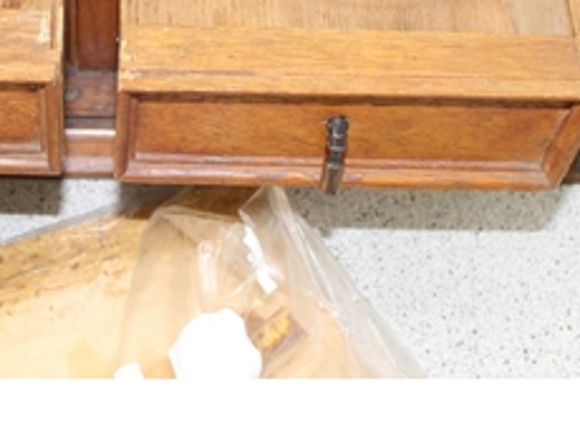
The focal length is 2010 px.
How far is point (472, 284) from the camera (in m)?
1.40
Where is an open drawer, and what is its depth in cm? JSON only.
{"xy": [349, 16], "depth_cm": 123.8}
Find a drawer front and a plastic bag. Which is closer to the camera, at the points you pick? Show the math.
Drawer front: at (366, 155), depth ≈ 115.8 cm
Plastic bag: at (248, 296), depth ≈ 129.1 cm
Compare the depths: 115.8 < 129.1
Closer to the camera: drawer front
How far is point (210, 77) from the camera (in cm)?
108.4
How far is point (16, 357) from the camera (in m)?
1.29
